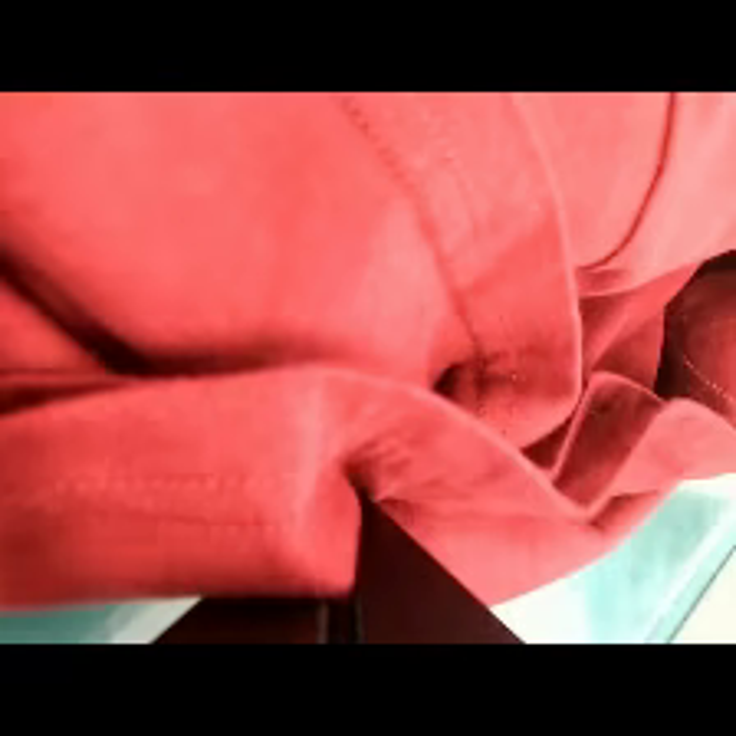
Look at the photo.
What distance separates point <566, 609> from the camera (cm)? 27.4 centimetres
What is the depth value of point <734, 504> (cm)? 37.7 centimetres
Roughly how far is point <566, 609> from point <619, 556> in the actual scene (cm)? 3.7 centimetres
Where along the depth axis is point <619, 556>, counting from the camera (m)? 0.297 metres
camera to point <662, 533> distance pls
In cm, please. 32.2 centimetres
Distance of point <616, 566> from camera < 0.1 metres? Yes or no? No
